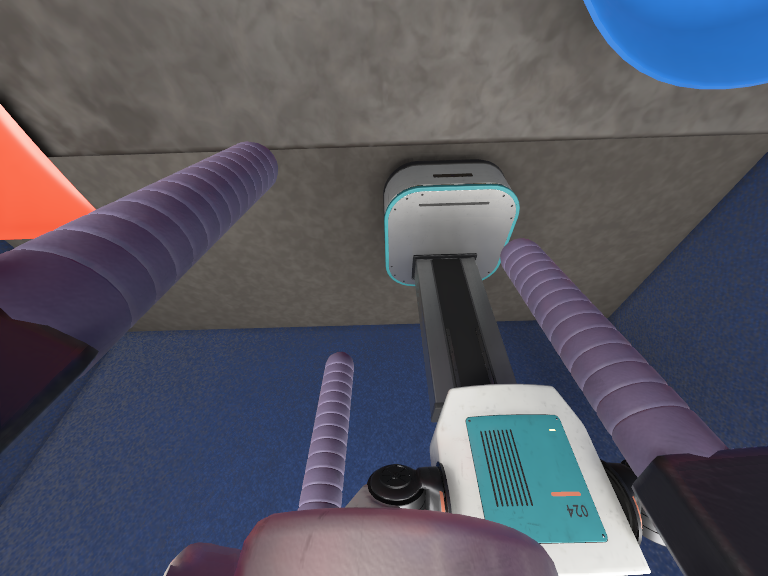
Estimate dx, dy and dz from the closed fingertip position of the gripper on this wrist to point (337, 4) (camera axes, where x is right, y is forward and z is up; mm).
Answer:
(-45, 163, 293)

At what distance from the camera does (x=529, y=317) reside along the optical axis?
1981 mm

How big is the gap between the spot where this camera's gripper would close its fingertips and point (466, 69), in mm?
346

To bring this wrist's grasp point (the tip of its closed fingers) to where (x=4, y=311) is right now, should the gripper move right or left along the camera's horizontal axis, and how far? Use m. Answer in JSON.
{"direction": "left", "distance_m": 0.037}

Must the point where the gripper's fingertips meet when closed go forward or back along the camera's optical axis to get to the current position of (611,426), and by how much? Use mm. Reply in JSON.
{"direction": "back", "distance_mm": 73}

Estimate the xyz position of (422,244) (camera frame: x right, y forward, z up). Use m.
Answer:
(0.154, 1.144, 0.174)

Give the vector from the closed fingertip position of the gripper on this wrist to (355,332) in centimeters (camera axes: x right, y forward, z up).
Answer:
(-19.3, 183.7, -31.7)

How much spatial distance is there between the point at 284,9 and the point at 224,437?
183.3 centimetres

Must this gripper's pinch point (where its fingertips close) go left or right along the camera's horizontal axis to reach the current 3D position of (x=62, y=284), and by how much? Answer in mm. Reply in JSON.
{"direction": "left", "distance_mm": 36}

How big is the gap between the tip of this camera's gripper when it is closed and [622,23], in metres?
0.330

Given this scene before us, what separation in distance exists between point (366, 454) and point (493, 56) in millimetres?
1626

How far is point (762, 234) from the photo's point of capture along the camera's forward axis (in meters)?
1.171

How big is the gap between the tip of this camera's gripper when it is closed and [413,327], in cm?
188.6

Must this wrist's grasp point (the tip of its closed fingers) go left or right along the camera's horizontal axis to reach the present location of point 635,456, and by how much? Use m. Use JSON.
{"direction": "right", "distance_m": 0.057}

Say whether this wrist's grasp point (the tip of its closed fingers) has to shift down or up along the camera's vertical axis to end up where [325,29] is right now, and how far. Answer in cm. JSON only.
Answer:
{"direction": "up", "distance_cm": 28.0}

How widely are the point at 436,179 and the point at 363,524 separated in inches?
41.96

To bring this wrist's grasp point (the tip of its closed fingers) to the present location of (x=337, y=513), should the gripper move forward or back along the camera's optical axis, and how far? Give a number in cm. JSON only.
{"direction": "back", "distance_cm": 10.5}

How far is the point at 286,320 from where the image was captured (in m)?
1.960

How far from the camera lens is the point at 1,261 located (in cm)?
3.4

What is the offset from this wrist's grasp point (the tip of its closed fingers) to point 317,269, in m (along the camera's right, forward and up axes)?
(-0.368, 1.460, 0.095)
